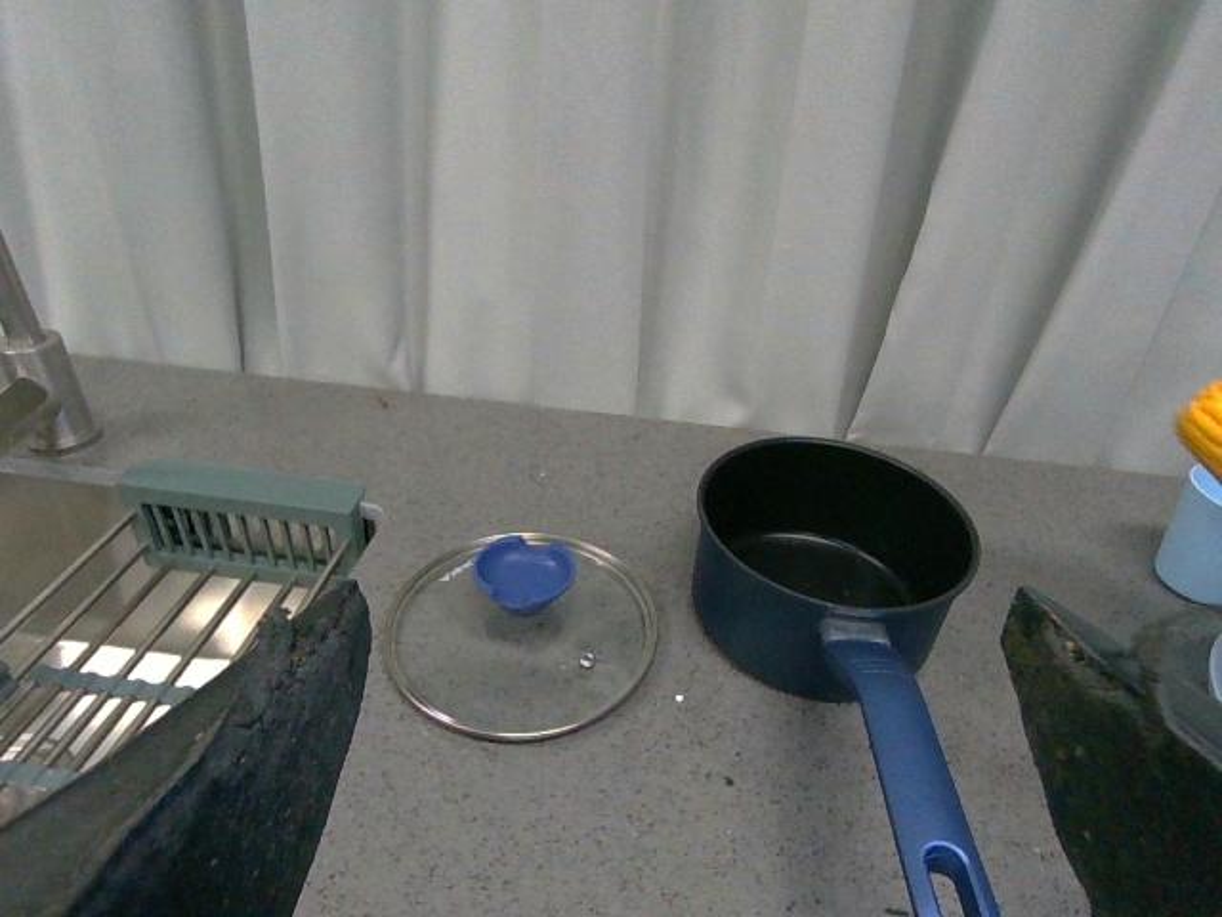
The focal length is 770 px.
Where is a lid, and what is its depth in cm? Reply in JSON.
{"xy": [531, 667], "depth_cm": 45.6}
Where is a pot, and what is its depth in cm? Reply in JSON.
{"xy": [837, 558], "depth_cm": 55.1}
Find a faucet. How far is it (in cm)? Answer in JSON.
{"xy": [44, 402], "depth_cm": 57.5}
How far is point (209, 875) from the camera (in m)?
0.067
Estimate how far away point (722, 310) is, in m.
0.658
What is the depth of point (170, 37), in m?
0.584
